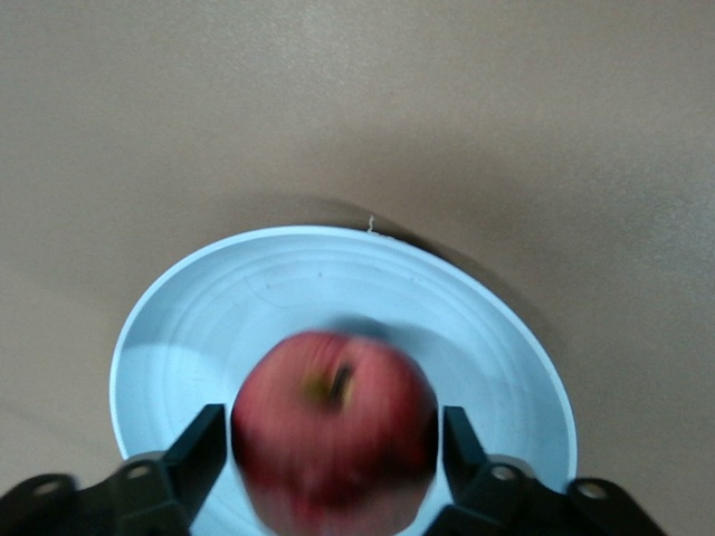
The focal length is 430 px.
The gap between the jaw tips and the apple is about 4.0 centimetres.
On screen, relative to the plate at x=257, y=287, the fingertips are lower.
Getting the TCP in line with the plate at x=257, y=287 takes 3.4 centimetres left and 5.4 centimetres up.
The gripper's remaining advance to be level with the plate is 2.5 centimetres.
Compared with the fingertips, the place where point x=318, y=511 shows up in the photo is lower.
